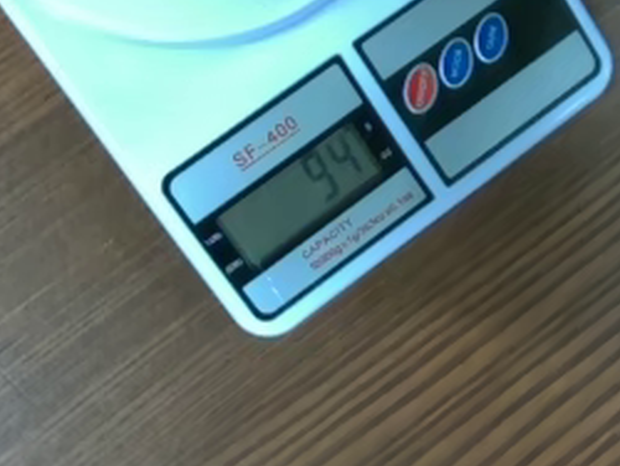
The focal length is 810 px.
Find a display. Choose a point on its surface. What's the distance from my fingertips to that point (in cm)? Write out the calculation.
Where the fingertips would meet: pixel (334, 460), depth: about 9.5 cm
Display: pixel (333, 169), depth: about 25.1 cm
Forward = object depth - fingertip depth = 25.1 - 9.5 = 15.6 cm
Right of the fingertips: about -0.2 cm
Down from the fingertips: about -3.5 cm
Total distance = sqrt(forward^2 + right^2 + down^2) = sqrt(15.6^2 + (-0.2)^2 + (-3.5)^2) = 16.0 cm
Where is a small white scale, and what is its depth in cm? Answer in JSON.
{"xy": [378, 73], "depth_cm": 25.2}
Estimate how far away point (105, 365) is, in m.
0.257
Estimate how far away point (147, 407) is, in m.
0.259
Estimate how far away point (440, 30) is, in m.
0.255
